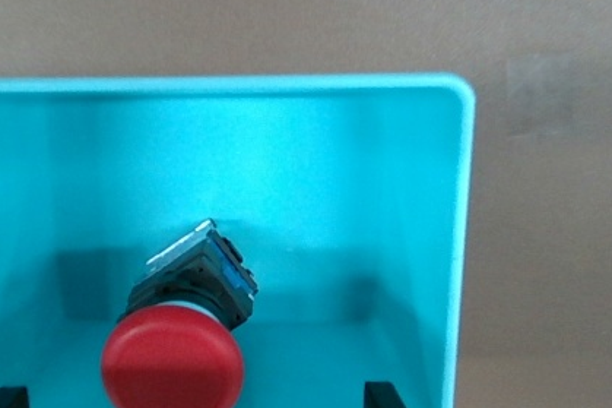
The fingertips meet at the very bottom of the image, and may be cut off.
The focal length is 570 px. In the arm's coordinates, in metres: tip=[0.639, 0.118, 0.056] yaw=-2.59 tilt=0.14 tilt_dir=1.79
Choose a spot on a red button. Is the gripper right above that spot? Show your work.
Red button: at (170, 360)
Where the gripper would land: (199, 397)
Gap right in the image ≈ -0.005 m
Gap up in the image ≈ 0.021 m
Image right, in the arm's axes = (cos(yaw), sin(yaw)) = (cos(-2.59), sin(-2.59)) = (-0.852, -0.524)
Image up, in the arm's axes = (-sin(yaw), cos(yaw)) = (0.524, -0.852)
Move = gap right * image right + gap up * image up = -0.005 * (-0.852, -0.524) + 0.021 * (0.524, -0.852) = (0.015, -0.015) m
Goal = tip + move = (0.639, 0.118) + (0.015, -0.015) = (0.654, 0.103) m
Distance to move = sqrt(0.015^2 + (-0.015)^2) = 0.021 m
Lined up (within 0.02 m)? 0.021 >= 0.02, so no
